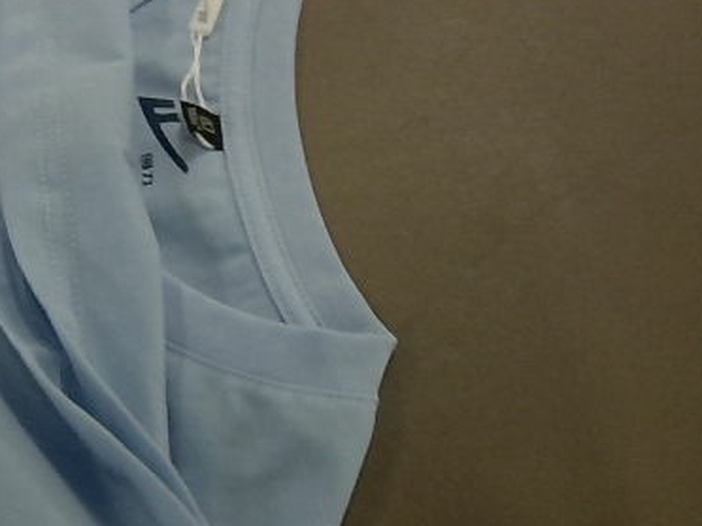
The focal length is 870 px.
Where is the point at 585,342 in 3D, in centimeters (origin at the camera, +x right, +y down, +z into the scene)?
(6.6, 2.3, 25.3)

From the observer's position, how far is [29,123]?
0.283m

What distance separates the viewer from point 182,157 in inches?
11.01

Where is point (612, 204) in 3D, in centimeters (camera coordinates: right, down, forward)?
(7.9, -1.7, 27.6)

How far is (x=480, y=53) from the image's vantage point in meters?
0.304

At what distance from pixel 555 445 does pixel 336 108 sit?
12.8cm

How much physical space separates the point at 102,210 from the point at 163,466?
8.7 cm

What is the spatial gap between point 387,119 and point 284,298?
7.3cm

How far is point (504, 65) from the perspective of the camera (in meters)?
0.302

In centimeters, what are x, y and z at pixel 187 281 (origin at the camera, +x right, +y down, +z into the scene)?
(-4.9, 0.6, 25.8)

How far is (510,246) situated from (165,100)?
12.2cm

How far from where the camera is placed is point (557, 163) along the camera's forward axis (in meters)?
0.283

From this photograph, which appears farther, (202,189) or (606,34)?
(606,34)

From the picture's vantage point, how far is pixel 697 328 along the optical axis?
25.6 cm

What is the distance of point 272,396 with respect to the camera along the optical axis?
0.240 meters

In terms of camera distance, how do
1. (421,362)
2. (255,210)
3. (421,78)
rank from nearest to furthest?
(421,362) < (255,210) < (421,78)

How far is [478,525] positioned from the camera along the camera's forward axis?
8.89 inches

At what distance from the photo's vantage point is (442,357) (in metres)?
0.249

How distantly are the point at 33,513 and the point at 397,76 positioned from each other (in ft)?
0.590

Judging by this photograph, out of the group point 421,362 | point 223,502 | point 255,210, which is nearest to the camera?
point 223,502

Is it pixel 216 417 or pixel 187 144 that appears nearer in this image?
pixel 216 417

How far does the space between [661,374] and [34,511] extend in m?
0.175

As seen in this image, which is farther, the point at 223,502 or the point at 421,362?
the point at 421,362
